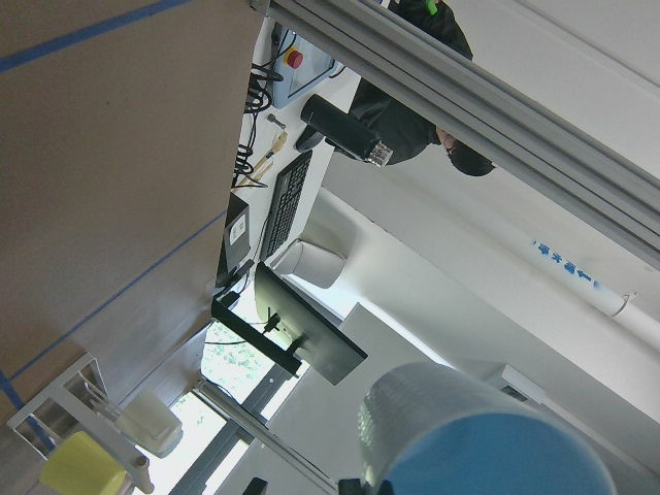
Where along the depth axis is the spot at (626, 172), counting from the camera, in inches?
about 16.2 inches
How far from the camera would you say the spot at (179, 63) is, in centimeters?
about 47.8 centimeters
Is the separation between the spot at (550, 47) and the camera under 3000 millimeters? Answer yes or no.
yes
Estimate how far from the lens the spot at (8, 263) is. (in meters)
about 0.446 meters
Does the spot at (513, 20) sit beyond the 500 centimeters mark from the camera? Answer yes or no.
no
